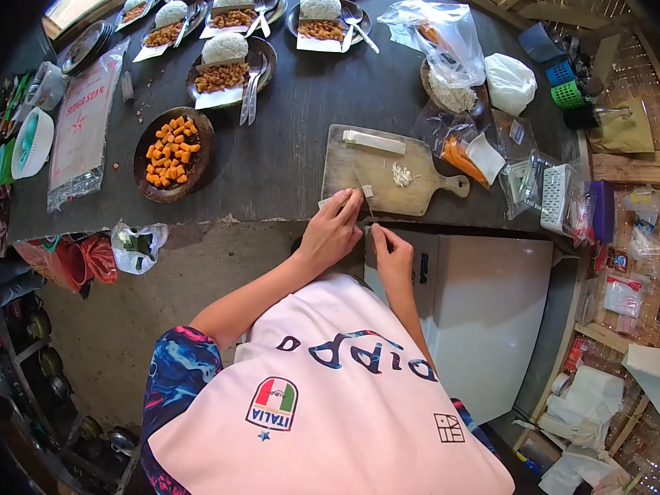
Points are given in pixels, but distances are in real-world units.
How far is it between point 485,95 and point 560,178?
316 mm

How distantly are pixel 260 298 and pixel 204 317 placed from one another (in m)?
0.10

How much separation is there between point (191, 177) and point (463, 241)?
66.3cm

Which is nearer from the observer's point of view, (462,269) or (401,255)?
(401,255)

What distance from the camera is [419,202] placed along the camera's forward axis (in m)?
0.48

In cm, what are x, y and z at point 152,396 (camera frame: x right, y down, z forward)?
(-19.5, 15.4, 18.6)

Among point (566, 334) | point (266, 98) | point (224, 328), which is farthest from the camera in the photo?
point (566, 334)

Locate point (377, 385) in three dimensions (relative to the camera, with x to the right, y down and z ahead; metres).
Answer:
(0.049, 0.147, 0.238)

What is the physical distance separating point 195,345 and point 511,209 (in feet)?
2.40

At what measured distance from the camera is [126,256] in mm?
932

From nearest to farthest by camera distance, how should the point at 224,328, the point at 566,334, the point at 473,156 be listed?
the point at 224,328, the point at 473,156, the point at 566,334

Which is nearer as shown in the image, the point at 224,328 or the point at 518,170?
the point at 224,328

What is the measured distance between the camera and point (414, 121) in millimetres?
472

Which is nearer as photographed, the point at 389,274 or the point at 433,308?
the point at 389,274

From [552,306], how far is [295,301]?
1.01 meters

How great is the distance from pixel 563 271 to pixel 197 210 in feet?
3.93

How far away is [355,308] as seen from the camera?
1.265 ft

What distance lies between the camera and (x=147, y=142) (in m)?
0.39

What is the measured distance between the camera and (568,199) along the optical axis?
456 millimetres

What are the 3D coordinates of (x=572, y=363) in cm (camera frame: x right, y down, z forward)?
(98.5, 46.6, 58.8)

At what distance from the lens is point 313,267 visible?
0.44 meters

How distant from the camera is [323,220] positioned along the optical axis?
42.9 centimetres

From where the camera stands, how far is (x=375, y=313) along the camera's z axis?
0.39 meters
